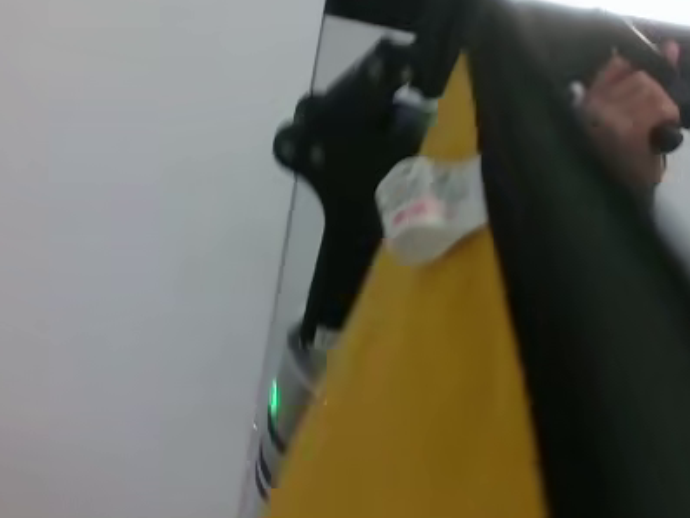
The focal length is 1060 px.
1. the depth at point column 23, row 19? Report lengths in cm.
78.2 centimetres.
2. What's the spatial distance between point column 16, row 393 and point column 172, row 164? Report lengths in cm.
20.0 centimetres.
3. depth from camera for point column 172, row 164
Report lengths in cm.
80.1 centimetres.
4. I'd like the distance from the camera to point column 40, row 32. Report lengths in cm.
78.4 centimetres.
